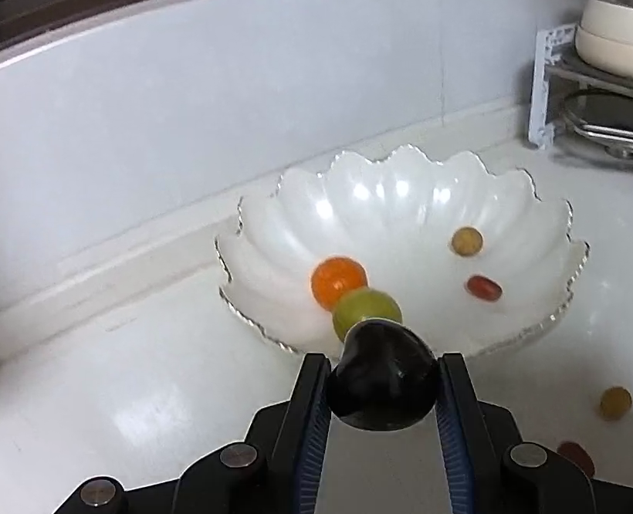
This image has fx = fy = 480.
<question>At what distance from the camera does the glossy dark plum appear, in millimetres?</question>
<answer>109</answer>
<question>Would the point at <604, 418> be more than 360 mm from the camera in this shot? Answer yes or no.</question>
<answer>No.</answer>
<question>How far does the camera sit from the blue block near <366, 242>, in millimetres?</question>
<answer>Not in view.</answer>
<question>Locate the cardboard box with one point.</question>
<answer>Cardboard box not visible.</answer>
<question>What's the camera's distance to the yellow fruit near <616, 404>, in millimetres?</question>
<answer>255</answer>
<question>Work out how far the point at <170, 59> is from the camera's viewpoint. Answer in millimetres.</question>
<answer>370</answer>
